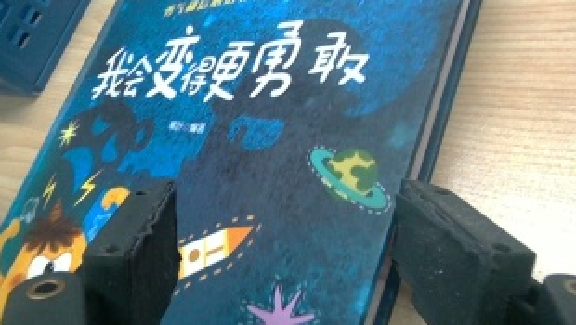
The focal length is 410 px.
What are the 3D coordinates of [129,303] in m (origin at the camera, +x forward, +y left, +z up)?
(0.067, 0.028, -0.024)

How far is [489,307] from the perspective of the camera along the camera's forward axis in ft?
0.229

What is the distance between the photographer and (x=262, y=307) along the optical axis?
106 millimetres

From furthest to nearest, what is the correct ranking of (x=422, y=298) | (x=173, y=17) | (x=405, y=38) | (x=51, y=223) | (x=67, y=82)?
(x=67, y=82), (x=173, y=17), (x=51, y=223), (x=405, y=38), (x=422, y=298)

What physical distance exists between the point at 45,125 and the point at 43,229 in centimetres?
9.3

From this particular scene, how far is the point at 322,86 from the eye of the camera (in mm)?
149

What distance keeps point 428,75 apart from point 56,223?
0.180m

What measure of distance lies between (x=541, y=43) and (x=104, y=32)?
0.236 m

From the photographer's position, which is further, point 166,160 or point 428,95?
point 166,160

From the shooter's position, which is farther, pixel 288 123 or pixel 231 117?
pixel 231 117

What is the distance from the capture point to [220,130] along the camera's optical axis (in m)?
0.169

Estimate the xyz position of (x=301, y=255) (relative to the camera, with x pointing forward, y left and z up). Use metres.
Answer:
(0.109, -0.004, -0.025)

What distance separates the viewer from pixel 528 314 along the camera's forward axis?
2.63 inches

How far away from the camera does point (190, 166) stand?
0.167m

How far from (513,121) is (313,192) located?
0.215ft

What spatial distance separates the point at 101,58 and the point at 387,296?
0.223m

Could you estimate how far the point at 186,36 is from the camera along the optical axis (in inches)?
8.33

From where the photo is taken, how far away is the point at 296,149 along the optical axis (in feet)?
0.453

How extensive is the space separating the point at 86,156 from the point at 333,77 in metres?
0.138

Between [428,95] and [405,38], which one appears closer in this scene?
[428,95]

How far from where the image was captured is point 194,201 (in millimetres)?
157

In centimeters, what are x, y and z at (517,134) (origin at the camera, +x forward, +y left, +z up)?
(12.8, -6.9, 0.8)

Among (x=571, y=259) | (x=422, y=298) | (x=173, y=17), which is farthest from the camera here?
(x=173, y=17)
